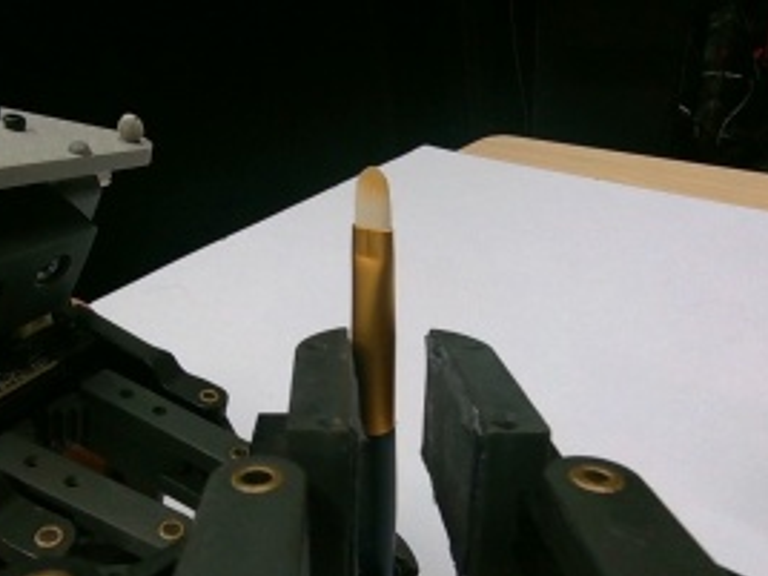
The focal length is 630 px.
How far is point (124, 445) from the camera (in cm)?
15.4
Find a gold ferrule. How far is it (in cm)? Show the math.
Location: (371, 242)
Opposite edges: (373, 230), (373, 434)
Size in pixels = 434 - 230 = 204 px
Real size ~ 3.1 cm
Depth = focal length * real size / size in pixels = 630 * 3.1 / 204 = 9.6 cm
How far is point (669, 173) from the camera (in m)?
0.530
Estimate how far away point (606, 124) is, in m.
1.545
